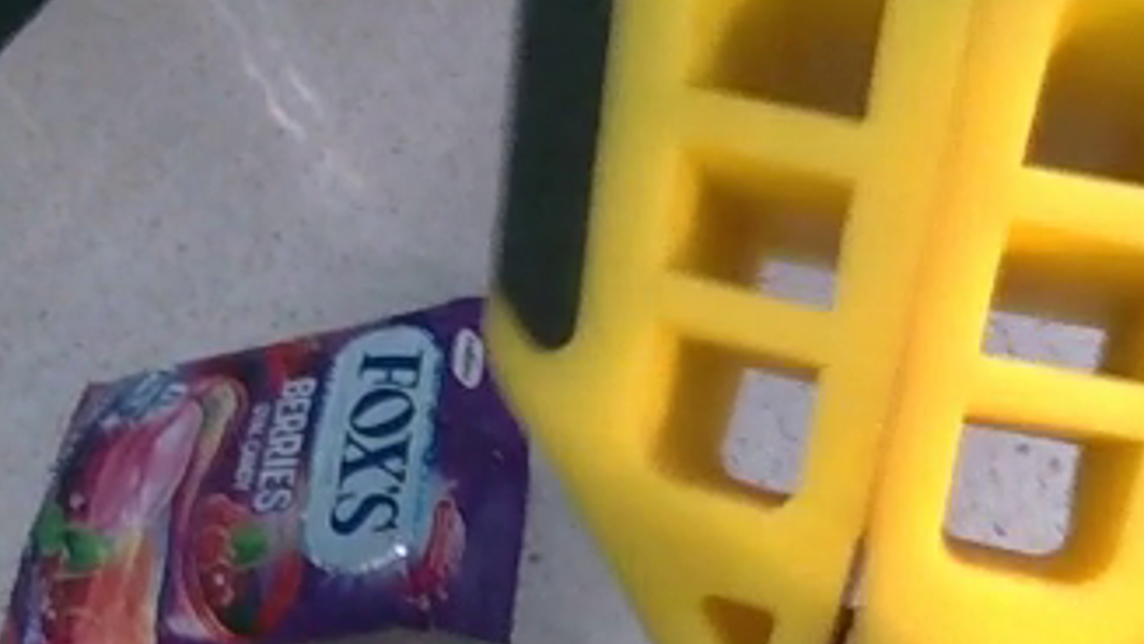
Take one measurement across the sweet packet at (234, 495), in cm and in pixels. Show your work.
Actual span ≈ 15.0 cm
Endpoints: (37, 515), (527, 467)
Span in pixels = √((527 - 37)² + (515 - 467)²) = 492 px
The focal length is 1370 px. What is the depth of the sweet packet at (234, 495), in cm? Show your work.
Distance = focal length · actual span / span in pixels = 1370 · 15.0 / 492 = 41.8 cm
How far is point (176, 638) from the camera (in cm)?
38.2
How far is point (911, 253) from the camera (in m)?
0.08
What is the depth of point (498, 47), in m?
0.60
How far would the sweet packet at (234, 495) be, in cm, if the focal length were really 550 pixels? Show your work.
Distance = focal length · actual span / span in pixels = 550 · 15.0 / 492 = 16.8 cm
